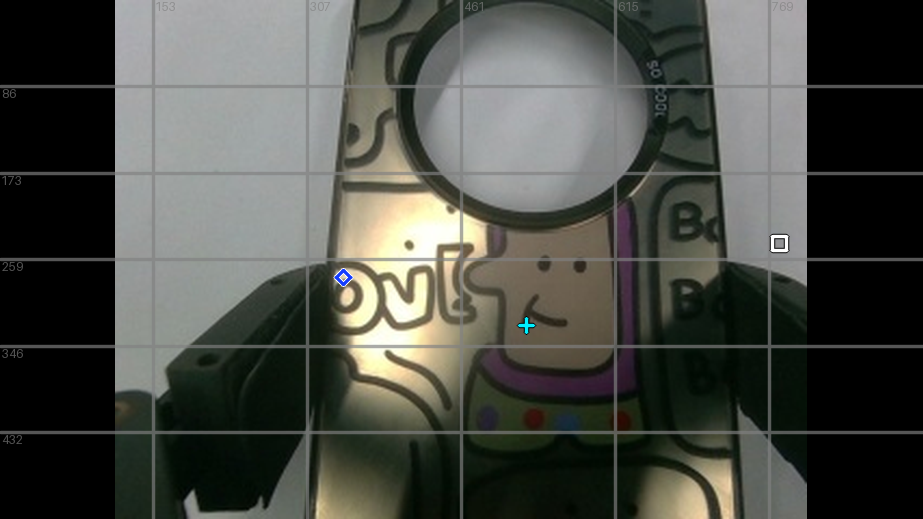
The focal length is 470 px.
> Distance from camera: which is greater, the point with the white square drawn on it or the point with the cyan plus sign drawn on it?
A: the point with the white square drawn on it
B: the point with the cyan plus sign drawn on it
A
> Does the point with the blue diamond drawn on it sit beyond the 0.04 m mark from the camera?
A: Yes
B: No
A
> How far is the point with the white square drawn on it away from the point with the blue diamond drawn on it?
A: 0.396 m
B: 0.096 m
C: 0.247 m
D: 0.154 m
B
